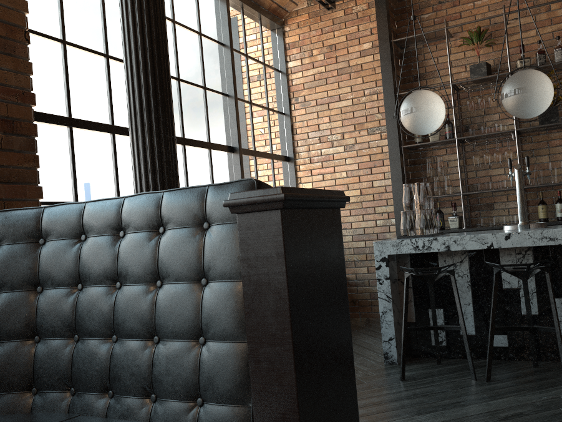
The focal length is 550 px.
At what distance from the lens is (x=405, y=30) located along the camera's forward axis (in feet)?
20.7

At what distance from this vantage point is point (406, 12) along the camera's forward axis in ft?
20.7

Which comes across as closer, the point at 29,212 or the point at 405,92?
the point at 29,212

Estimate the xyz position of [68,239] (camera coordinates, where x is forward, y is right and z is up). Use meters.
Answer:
(1.97, -0.76, -0.10)

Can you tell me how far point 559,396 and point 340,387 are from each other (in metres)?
1.97

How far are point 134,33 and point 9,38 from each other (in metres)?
1.11

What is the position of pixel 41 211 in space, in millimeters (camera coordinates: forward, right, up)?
(2033, -884, -4)

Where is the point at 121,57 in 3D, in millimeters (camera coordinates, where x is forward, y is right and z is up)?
(4153, -1199, 1149)

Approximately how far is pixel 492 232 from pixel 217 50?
3.08 meters

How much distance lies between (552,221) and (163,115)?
4530 millimetres

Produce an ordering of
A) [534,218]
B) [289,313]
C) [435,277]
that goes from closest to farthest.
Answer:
[289,313], [435,277], [534,218]

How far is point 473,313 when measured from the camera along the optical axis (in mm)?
3969

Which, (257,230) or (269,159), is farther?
(269,159)

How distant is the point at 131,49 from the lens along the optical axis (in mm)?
2417

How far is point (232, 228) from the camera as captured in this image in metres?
1.65

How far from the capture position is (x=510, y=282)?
3839 mm

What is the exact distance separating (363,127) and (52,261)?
183 inches

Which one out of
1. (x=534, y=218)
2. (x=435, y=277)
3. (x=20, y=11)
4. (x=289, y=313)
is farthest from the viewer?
(x=534, y=218)

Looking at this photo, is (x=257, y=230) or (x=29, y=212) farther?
(x=29, y=212)

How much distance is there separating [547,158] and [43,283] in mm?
5189

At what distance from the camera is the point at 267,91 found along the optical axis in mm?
6234

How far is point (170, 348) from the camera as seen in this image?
1673 millimetres

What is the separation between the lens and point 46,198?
3.43 meters
